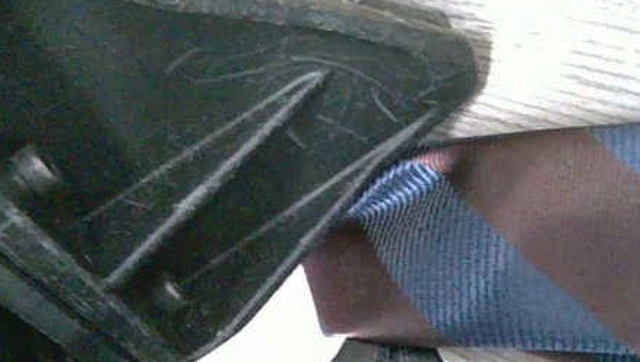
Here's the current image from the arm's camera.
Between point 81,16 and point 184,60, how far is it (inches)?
0.6

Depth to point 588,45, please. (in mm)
117

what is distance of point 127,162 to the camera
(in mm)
97

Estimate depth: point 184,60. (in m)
0.095

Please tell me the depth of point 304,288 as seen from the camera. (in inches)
6.6

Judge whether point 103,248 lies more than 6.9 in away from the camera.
no

